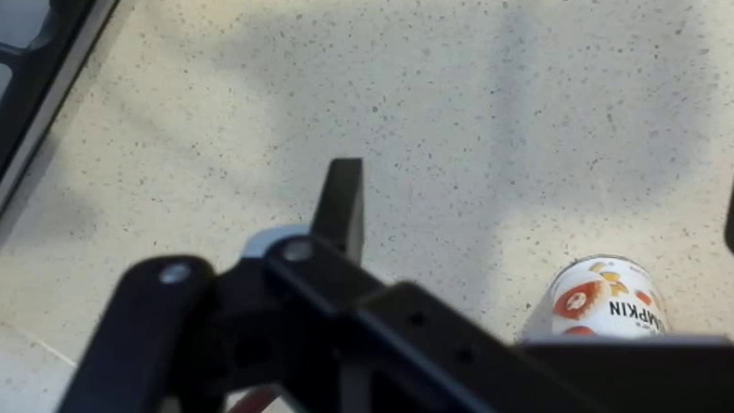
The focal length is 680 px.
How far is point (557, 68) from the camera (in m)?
0.42
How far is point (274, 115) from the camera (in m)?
0.47
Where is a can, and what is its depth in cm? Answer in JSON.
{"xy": [603, 297], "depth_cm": 41.6}
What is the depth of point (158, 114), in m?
0.48
